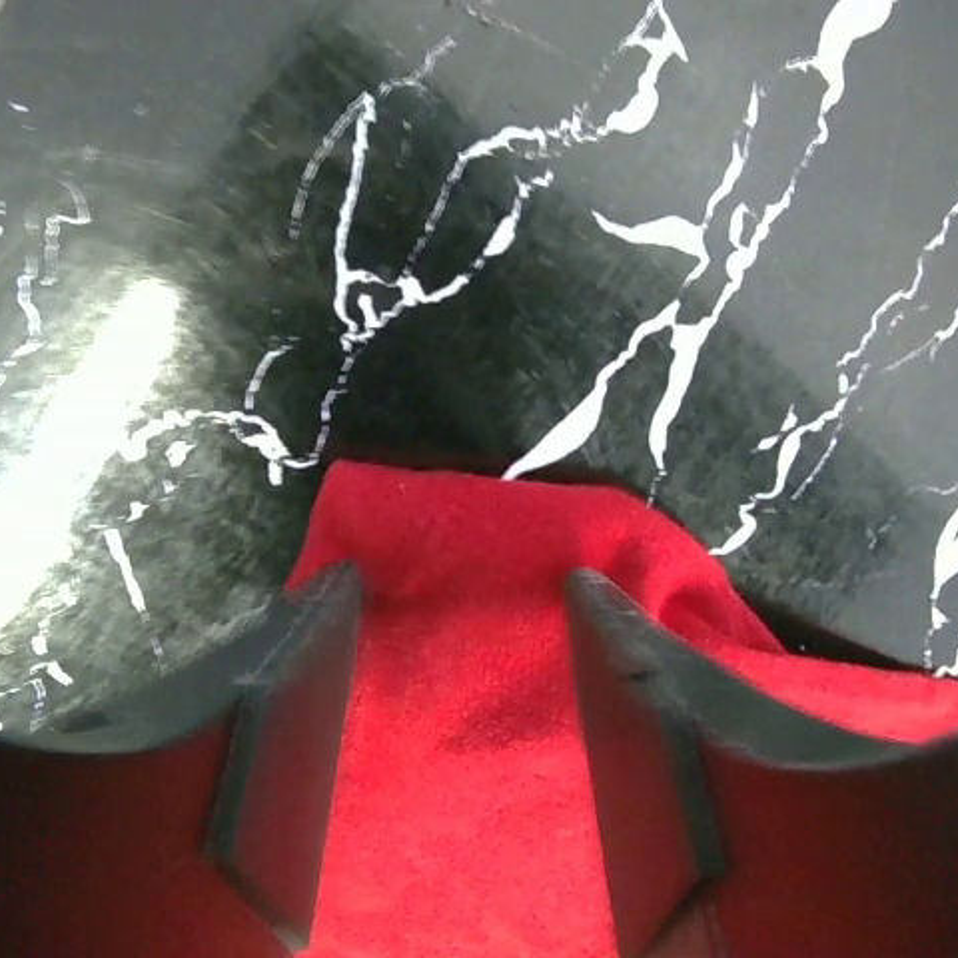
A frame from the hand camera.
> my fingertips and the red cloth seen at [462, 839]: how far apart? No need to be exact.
0.06 m
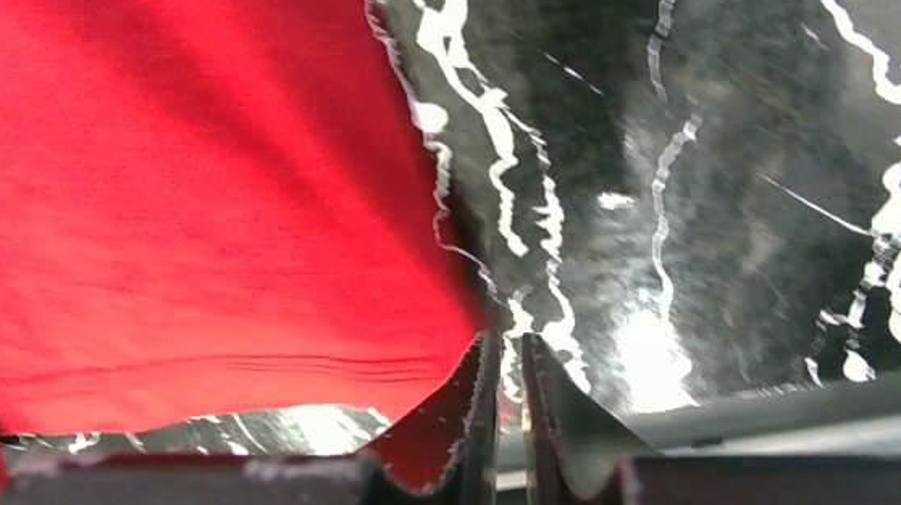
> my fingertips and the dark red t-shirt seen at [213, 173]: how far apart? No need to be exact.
0.08 m
